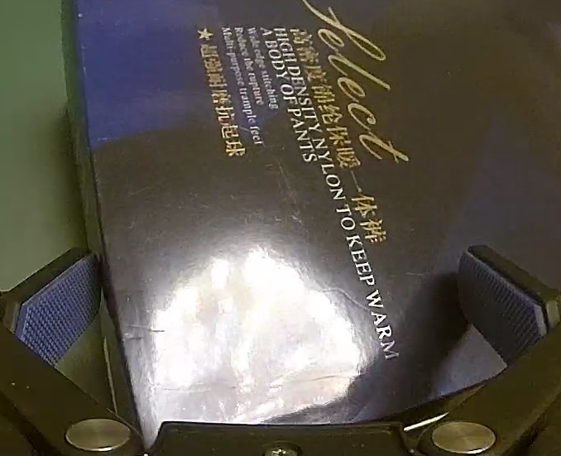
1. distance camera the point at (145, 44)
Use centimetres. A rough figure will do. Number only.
15
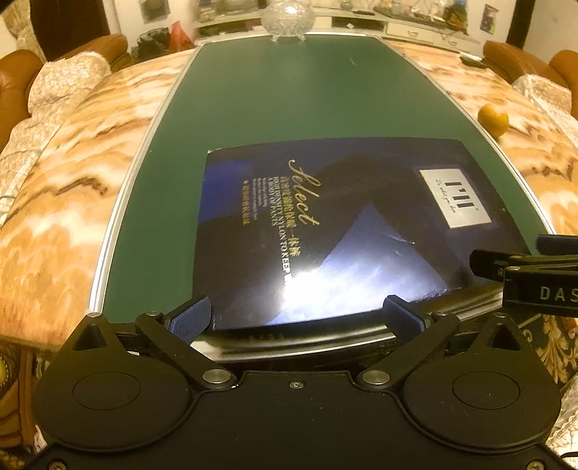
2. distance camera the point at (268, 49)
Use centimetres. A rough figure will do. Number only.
56
